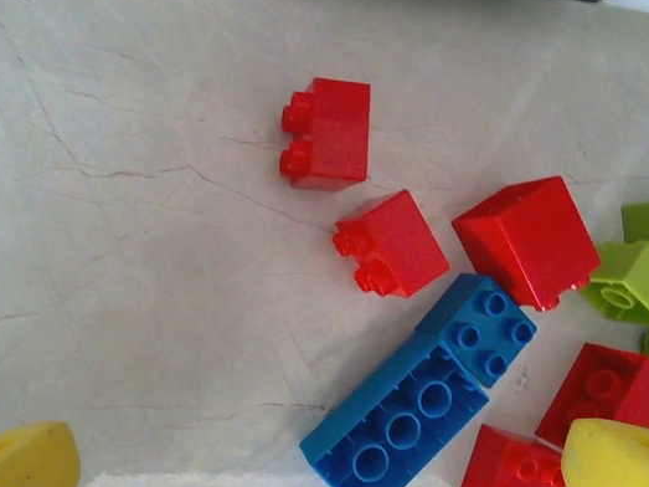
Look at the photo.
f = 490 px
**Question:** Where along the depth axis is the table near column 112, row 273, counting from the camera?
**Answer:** Estimated at 0.167 metres.

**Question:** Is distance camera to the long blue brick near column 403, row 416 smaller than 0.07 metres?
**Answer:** No

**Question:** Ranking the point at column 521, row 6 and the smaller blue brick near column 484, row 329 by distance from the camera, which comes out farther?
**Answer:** The point at column 521, row 6 is farther.

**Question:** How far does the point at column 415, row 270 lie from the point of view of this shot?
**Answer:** Looks like 0.163 metres.

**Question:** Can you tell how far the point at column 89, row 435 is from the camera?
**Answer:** Roughly 0.163 metres.

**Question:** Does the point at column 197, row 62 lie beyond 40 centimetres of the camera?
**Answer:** No

